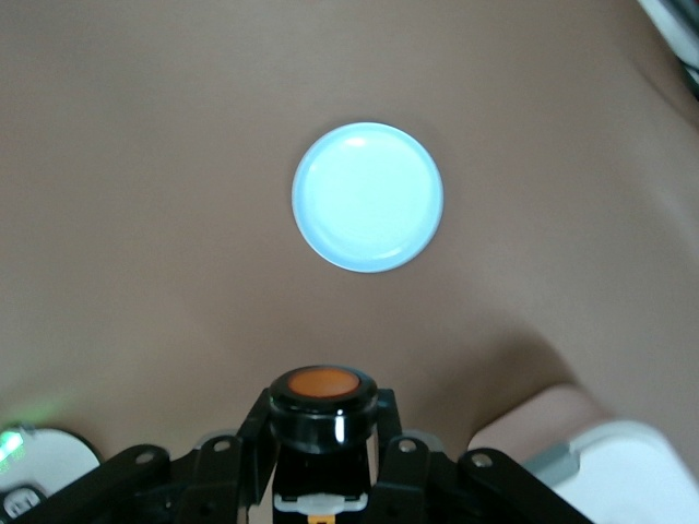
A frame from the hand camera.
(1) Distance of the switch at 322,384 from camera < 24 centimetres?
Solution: yep
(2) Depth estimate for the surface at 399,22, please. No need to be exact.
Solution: 50 centimetres
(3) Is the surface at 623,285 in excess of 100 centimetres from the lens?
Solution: nope
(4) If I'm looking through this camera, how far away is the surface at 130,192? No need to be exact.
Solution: 55 centimetres
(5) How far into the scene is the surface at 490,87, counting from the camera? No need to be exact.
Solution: 51 centimetres
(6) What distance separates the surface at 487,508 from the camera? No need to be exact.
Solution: 10 centimetres
